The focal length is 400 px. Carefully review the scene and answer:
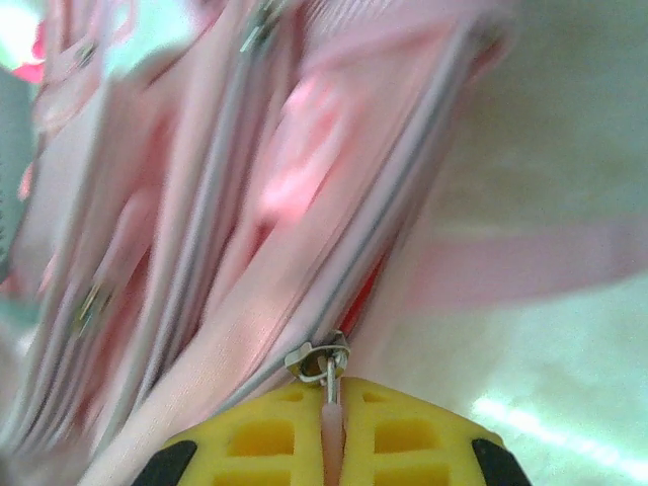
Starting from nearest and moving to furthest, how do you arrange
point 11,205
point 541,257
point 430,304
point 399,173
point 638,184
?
1. point 399,173
2. point 638,184
3. point 541,257
4. point 430,304
5. point 11,205

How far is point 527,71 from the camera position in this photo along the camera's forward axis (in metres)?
0.14

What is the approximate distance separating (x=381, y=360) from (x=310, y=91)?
0.436 ft

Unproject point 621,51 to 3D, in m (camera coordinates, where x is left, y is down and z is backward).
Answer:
(-0.093, -0.062, -0.124)

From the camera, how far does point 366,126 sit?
0.10 metres

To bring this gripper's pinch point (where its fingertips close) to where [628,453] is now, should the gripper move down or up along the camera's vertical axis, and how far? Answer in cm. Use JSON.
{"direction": "down", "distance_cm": 3.3}

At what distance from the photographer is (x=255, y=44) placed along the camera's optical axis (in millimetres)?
120

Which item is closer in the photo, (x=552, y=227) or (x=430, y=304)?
(x=552, y=227)

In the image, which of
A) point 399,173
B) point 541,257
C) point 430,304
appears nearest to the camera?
point 399,173

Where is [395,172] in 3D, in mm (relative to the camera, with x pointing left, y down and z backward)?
(-18, -19, -99)

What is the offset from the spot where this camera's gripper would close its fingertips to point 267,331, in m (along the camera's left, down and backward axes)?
(0.015, -0.014, -0.006)

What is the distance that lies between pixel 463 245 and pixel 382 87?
0.274ft

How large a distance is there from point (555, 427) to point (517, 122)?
113 millimetres

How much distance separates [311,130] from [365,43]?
0.088 ft

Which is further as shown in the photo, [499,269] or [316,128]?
[499,269]

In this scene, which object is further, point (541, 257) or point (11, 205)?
point (11, 205)

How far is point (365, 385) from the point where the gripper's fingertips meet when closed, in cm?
1.4

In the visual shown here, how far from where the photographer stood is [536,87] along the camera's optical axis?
0.460ft

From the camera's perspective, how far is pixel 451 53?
0.319 feet

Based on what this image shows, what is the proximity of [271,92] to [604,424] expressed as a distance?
156 mm

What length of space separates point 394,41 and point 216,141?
59 millimetres

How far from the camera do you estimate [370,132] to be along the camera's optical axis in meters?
0.10

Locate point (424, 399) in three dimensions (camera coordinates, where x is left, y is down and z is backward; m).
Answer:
(-0.046, 0.069, -0.180)

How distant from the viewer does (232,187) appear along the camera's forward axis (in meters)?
0.13

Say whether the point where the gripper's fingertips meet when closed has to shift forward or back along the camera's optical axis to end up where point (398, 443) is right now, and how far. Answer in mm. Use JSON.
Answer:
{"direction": "back", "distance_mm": 20}

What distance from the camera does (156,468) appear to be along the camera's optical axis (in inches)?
2.22

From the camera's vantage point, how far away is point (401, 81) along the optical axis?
0.10m
